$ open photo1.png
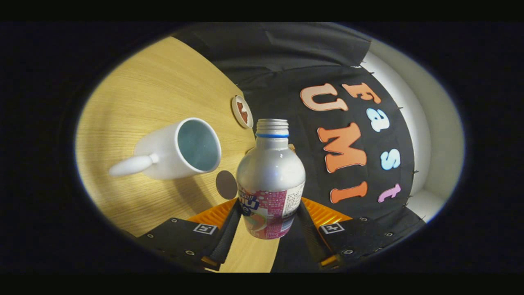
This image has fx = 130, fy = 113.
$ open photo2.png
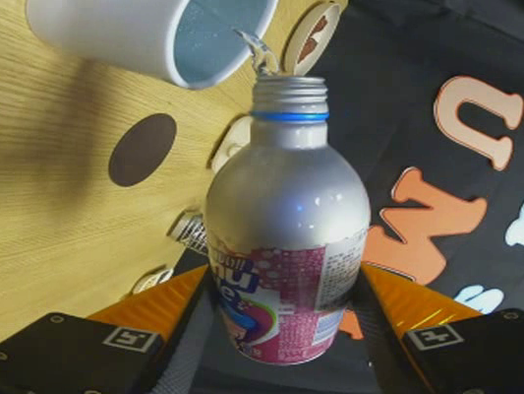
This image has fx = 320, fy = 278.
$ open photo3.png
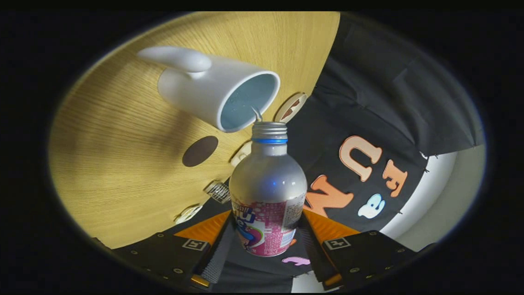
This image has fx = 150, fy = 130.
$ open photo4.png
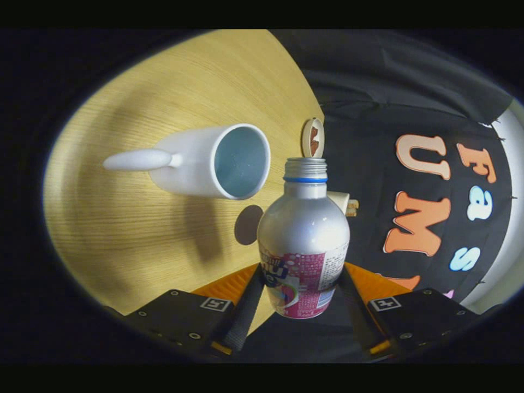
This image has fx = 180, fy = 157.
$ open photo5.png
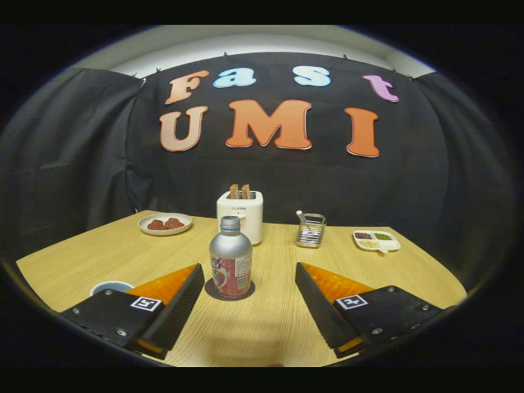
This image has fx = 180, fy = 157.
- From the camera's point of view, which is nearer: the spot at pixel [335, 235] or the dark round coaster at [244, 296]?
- the dark round coaster at [244, 296]
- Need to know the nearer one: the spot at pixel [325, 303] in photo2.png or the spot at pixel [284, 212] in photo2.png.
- the spot at pixel [284, 212] in photo2.png
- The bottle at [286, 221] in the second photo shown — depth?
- approximately 4.0 inches
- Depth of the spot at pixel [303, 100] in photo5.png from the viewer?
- approximately 26.9 inches
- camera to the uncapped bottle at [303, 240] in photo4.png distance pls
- approximately 3.8 inches
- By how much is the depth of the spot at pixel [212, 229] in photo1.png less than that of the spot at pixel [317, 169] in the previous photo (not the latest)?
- 1.2 inches
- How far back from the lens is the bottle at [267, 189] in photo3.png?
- approximately 3.8 inches
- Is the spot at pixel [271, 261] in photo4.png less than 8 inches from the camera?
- yes
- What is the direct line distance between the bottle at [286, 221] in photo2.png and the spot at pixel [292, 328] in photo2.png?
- approximately 2.4 inches
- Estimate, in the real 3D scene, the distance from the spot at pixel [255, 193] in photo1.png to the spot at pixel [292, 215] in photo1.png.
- approximately 2.2 inches
